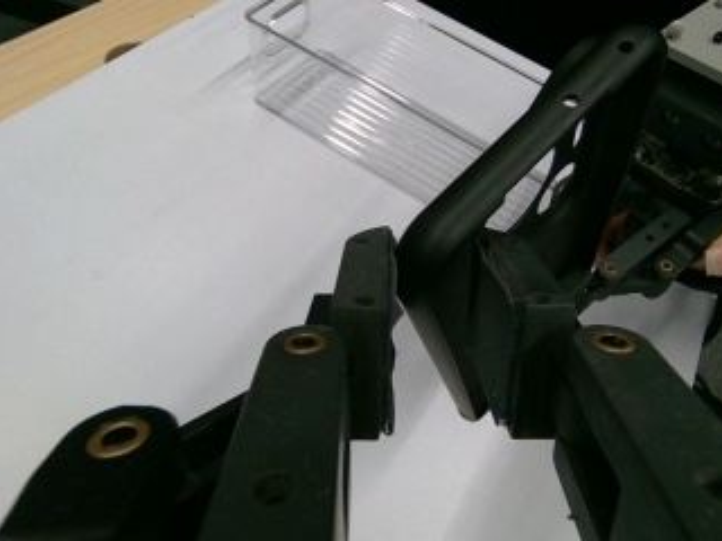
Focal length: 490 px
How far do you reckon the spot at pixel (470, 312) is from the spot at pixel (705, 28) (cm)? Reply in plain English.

The spot at pixel (470, 312) and the spot at pixel (705, 28) are 12.5 cm apart.

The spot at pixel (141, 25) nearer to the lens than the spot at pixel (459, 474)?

No.

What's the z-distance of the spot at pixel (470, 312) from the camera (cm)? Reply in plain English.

The z-distance from the camera to the spot at pixel (470, 312) is 10.6 cm.

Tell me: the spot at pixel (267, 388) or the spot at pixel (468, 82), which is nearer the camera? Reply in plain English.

Of the spot at pixel (267, 388) and the spot at pixel (468, 82), the one in front from the camera's view is the spot at pixel (267, 388).

